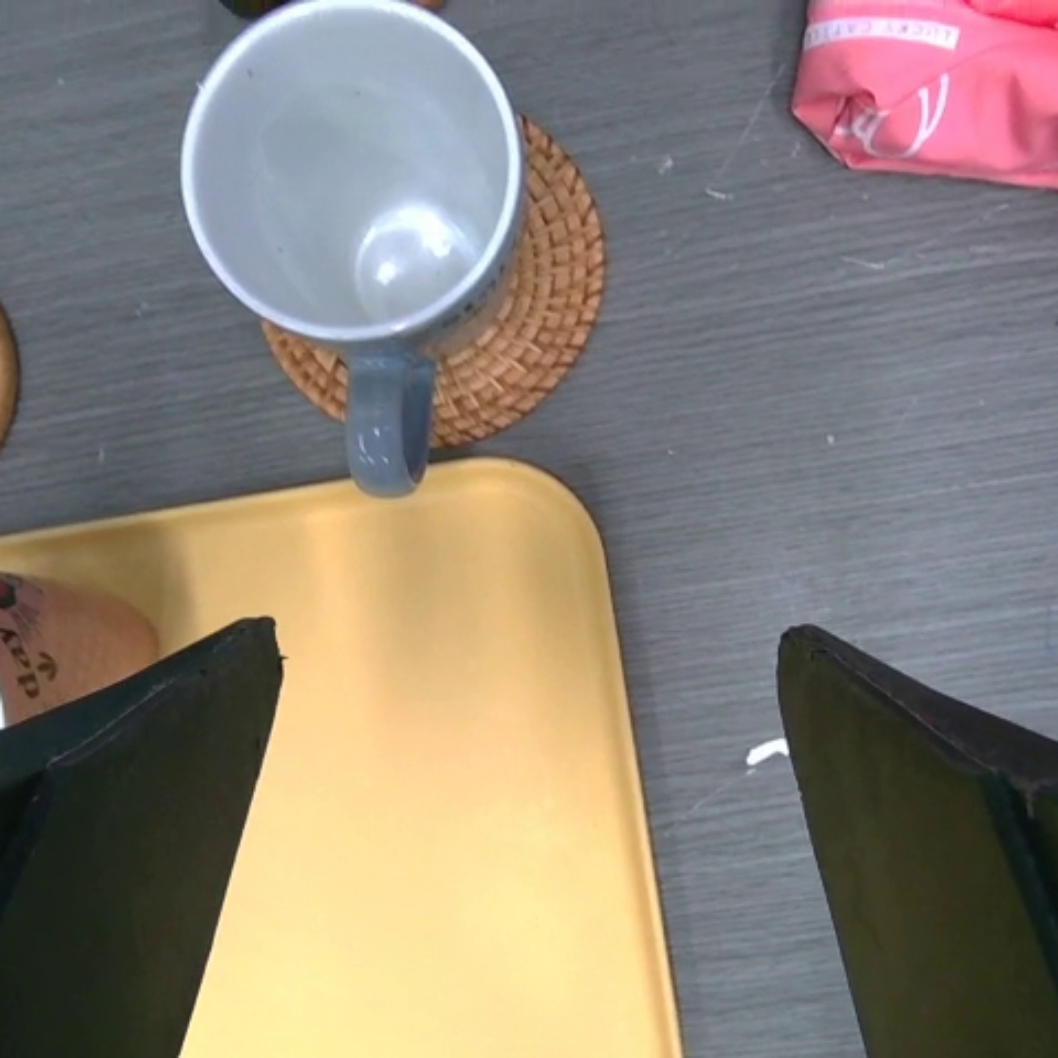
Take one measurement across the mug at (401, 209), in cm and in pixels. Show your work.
Actual size ≈ 6.4 cm
Endpoints: (253, 311), (519, 130)
Apparent size = sqrt((519 - 253)^2 + (311 - 130)^2) = 322 px
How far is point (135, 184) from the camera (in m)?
0.271
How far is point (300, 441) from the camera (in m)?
0.270
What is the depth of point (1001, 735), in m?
0.094
